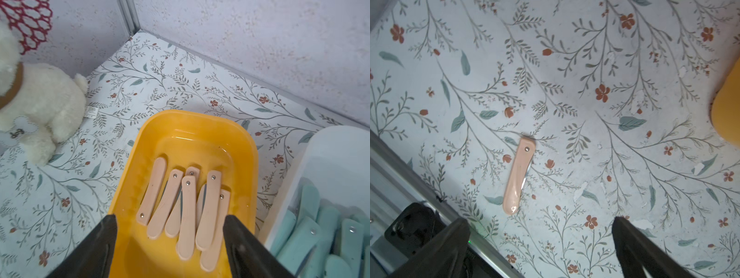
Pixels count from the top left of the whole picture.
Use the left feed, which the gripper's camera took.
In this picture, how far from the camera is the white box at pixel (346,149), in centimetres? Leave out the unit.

23.7

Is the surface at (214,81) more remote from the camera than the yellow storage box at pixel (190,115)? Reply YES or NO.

YES

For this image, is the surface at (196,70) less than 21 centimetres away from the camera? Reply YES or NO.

NO

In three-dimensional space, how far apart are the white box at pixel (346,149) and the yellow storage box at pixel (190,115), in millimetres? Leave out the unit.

219

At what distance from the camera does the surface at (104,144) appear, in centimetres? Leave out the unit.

29.3

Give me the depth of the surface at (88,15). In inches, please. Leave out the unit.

14.0

